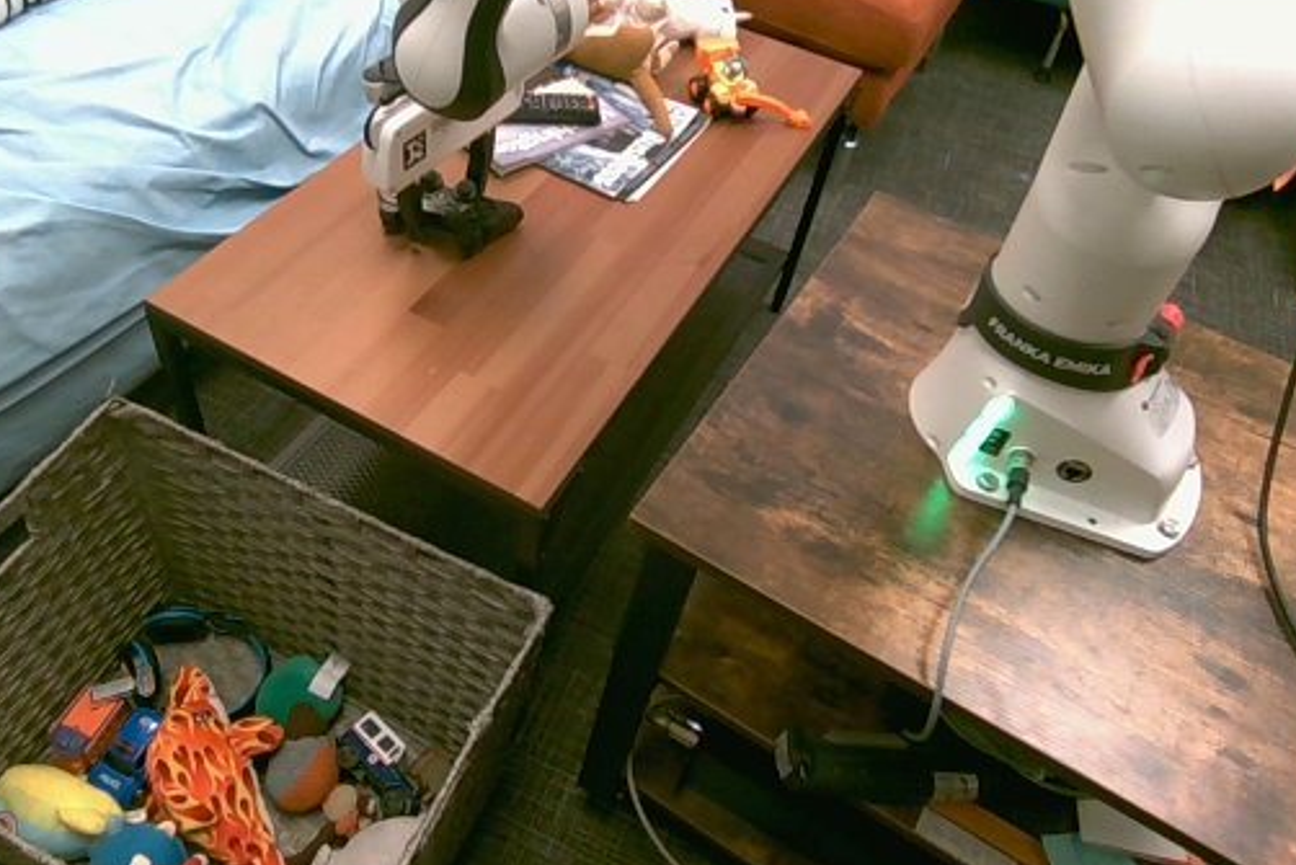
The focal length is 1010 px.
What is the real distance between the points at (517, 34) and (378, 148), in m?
0.209
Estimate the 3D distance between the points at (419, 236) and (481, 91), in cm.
29.5
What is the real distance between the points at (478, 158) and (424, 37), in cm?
29.2
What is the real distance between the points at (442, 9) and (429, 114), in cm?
19.1
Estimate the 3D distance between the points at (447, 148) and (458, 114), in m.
0.187
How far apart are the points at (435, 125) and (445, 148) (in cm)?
3.2
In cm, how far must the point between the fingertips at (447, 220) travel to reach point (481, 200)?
4.4
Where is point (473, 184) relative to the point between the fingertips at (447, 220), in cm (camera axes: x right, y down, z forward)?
2.7, -3.9, 0.4
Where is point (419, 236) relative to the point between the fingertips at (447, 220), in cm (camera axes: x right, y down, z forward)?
-2.6, 2.1, -3.6
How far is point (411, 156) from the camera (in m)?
0.937
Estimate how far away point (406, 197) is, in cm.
99.6
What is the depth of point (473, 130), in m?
0.996
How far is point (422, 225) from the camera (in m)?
1.021
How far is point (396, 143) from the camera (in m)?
0.908
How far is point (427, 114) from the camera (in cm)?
92.4
